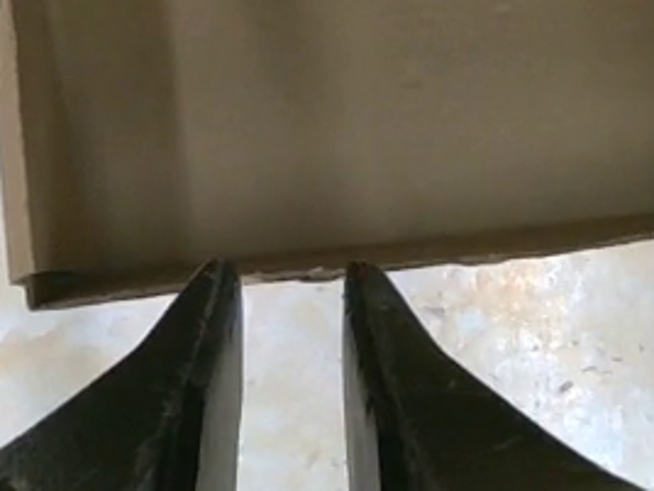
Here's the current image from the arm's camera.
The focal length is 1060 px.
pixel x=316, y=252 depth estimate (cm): 24
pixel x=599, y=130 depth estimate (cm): 25
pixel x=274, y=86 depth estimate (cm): 24
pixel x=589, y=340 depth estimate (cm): 26
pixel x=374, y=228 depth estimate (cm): 24
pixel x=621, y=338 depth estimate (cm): 26
